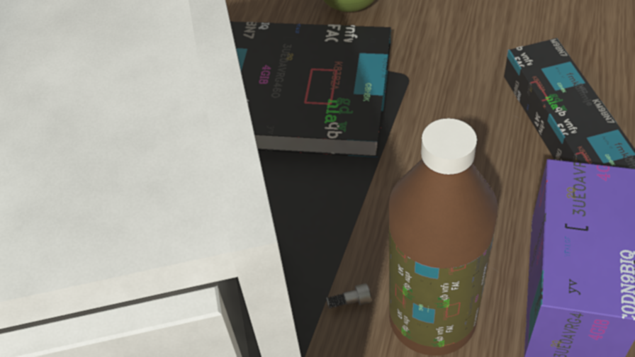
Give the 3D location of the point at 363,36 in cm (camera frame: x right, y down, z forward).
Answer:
(4.5, -14.0, 76.1)

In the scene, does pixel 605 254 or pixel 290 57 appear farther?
pixel 290 57

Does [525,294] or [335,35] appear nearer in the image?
[525,294]

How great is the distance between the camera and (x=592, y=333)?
515 mm

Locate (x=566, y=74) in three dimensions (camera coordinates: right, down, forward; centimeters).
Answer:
(22.3, -9.3, 69.0)

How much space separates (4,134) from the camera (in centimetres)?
30.2

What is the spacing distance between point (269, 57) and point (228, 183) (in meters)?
0.489

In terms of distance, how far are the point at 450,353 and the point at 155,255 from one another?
0.361 m

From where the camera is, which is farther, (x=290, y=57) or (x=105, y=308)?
(x=290, y=57)

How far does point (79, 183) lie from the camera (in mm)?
284

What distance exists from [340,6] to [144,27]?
480 mm

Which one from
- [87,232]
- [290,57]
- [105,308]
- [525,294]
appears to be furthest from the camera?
[290,57]

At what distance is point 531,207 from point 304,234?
7.54 inches

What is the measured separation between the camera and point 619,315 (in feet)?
1.614

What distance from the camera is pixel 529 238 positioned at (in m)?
0.629

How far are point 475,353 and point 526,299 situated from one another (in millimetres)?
62

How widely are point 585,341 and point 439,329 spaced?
9.9cm

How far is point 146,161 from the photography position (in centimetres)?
28.9

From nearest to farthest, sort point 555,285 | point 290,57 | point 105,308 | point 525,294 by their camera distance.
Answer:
point 105,308
point 555,285
point 525,294
point 290,57

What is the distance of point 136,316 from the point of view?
269mm

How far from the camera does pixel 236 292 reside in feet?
1.336

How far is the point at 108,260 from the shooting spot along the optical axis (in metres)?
0.262

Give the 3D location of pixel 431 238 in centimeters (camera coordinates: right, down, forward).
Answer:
(6.8, 3.6, 45.8)
